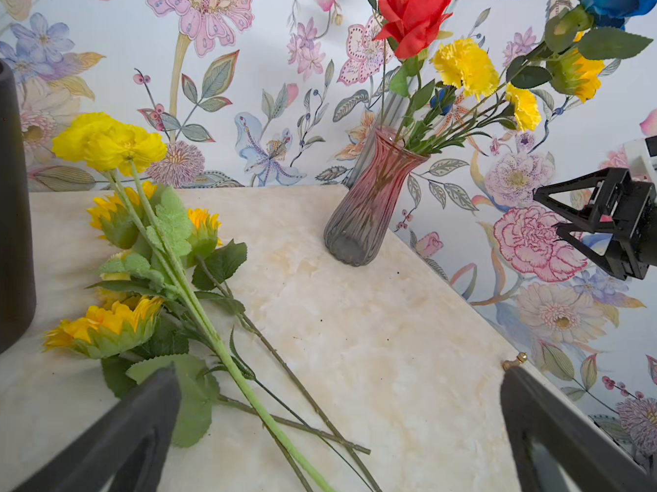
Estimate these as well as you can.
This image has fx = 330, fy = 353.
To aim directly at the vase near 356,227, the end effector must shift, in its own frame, down.
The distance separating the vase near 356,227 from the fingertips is 45.0cm.
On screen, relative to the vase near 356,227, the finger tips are lower.
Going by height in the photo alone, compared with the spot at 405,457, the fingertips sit higher.
